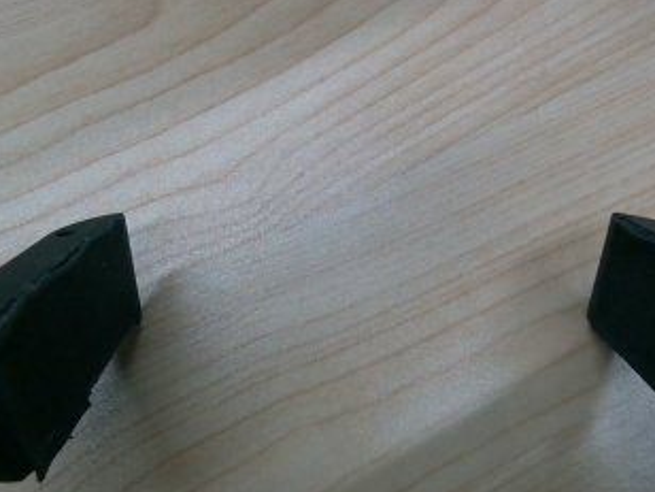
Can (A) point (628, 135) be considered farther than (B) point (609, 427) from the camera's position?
Yes

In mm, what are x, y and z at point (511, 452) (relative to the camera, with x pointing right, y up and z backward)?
(36, -41, -90)

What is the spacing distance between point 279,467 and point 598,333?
0.07 metres

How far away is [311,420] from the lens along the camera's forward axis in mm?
92

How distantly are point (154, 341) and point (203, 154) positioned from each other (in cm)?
4.6

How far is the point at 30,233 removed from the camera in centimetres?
10.6

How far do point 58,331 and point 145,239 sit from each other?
0.140ft

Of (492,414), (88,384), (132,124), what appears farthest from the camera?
(132,124)

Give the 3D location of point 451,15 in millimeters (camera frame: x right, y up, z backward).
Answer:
(36, 66, -132)

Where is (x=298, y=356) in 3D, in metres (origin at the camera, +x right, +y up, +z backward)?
(-0.006, -0.023, -0.097)

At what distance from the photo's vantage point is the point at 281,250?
0.346ft

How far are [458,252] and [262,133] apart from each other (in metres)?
0.06

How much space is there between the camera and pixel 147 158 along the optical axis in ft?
0.37

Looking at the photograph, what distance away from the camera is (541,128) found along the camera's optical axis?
0.12 m

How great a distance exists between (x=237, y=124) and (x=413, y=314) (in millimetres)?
64

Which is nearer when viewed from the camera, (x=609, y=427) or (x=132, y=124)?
(x=609, y=427)

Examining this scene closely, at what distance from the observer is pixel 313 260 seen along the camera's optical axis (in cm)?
10.5

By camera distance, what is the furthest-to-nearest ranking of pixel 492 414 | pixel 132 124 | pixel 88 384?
pixel 132 124
pixel 492 414
pixel 88 384

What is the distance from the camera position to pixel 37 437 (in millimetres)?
61

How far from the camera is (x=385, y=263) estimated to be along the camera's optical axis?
0.10 meters

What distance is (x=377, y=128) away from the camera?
0.12 metres

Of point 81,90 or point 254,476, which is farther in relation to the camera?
point 81,90

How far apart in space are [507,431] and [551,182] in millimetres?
60
